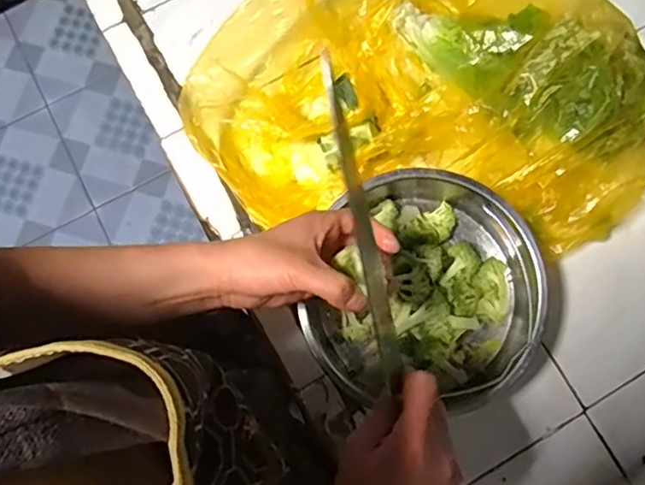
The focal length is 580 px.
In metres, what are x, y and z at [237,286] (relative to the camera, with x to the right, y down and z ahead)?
(-0.057, 0.030, 0.406)

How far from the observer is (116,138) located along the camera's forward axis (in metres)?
1.386

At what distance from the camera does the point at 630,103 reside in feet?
1.675

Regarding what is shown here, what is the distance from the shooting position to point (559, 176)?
1.695 ft

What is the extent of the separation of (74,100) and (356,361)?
1.144 meters

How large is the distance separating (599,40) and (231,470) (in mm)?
452

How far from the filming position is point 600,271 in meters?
0.567

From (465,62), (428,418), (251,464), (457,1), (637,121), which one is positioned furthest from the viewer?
(457,1)

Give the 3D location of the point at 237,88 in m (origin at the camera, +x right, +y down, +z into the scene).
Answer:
(-0.082, -0.150, 0.564)

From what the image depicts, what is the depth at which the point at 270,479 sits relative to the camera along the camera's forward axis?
1.016 feet

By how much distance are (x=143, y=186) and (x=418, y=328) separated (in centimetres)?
98.3

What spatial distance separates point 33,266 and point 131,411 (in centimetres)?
18.2

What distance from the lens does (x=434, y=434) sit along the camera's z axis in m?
0.367

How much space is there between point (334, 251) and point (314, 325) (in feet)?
0.517

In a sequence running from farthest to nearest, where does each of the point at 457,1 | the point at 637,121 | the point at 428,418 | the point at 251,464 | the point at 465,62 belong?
the point at 457,1
the point at 465,62
the point at 637,121
the point at 428,418
the point at 251,464

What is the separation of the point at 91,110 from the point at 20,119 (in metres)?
0.166

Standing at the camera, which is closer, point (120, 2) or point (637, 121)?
point (637, 121)

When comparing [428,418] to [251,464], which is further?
[428,418]

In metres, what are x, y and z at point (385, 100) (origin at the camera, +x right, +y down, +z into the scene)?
(0.068, -0.151, 0.611)

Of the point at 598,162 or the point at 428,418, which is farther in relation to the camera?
the point at 598,162

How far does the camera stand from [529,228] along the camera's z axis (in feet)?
1.746

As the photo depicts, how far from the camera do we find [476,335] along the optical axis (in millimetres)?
559

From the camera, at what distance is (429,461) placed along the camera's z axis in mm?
356
